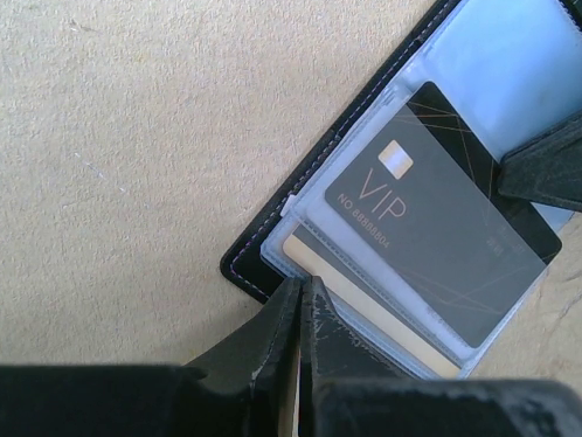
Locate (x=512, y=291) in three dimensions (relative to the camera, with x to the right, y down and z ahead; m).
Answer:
(0.088, 0.029, 0.174)

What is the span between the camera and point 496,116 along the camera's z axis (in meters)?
0.161

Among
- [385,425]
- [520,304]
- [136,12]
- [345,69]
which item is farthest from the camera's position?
[520,304]

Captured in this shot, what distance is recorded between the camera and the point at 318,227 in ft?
0.486

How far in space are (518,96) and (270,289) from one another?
11.5cm

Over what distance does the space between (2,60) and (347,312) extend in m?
0.123

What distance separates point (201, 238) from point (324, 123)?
54 mm

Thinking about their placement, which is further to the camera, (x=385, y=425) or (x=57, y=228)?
(x=57, y=228)

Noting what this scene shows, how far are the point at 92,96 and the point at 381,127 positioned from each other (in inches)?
3.41

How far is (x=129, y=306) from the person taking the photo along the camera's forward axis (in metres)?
0.141

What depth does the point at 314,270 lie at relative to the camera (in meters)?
0.151

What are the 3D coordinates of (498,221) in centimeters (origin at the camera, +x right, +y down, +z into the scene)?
(7.8, 0.1, 16.5)

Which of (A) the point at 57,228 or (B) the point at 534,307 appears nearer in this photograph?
(A) the point at 57,228

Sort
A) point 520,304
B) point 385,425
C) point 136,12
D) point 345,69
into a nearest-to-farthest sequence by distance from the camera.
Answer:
point 385,425 → point 136,12 → point 345,69 → point 520,304

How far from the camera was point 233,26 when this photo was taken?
0.135 meters

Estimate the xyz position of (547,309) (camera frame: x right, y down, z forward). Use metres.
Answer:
(0.115, 0.041, 0.195)

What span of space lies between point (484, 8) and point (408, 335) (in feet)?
0.396

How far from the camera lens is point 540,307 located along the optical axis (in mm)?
193

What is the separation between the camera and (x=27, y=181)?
12.7 centimetres

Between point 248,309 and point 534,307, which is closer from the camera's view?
point 248,309

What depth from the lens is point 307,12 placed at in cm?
14.0

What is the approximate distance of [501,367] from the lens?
19.3 centimetres
